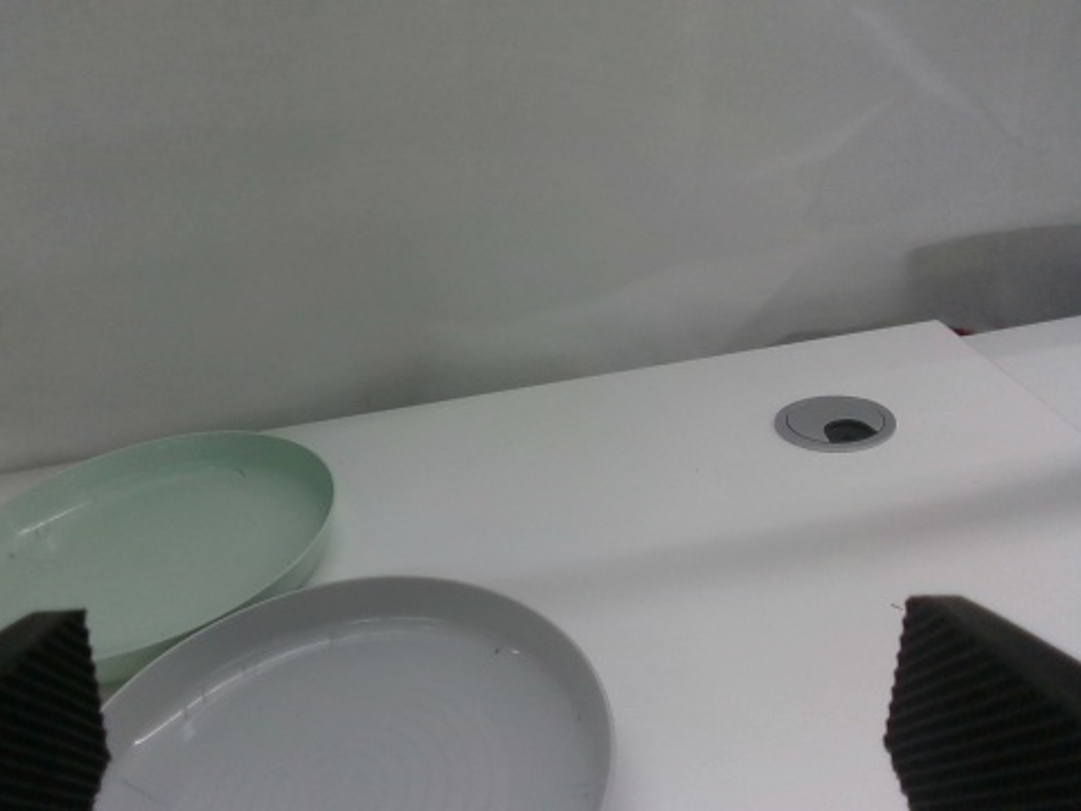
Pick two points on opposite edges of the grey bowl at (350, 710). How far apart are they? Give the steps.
Physical size ~ 17.5 cm
Opposite edges: (118, 693), (602, 693)
Size in the image = 602 - 118 = 484 px
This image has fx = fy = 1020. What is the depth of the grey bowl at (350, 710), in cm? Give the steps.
Distance = focal length * physical size / size in the image = 1020 * 17.5 / 484 = 36.9 cm
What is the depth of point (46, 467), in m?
0.61
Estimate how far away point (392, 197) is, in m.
0.57
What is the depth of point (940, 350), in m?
0.59
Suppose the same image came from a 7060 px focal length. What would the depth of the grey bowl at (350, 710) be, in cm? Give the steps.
Distance = focal length * physical size / size in the image = 7060 * 17.5 / 484 = 255.3 cm
